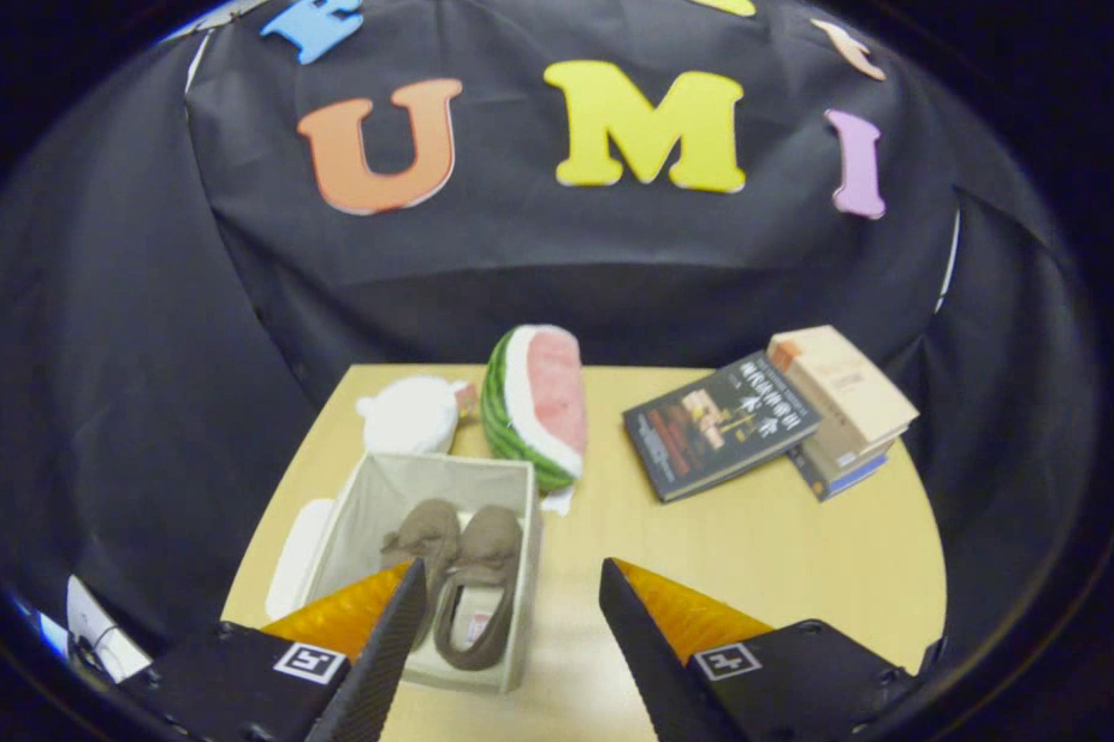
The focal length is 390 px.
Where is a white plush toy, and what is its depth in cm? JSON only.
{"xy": [409, 416], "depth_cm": 54.6}
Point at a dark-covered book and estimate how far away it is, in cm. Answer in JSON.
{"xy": [717, 423], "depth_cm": 51.0}
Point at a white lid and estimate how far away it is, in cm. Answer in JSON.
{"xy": [300, 553], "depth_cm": 45.8}
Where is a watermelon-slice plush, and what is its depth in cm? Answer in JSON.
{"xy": [539, 403], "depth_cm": 51.0}
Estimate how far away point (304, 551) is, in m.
0.461
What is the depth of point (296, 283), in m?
0.752
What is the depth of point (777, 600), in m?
0.349
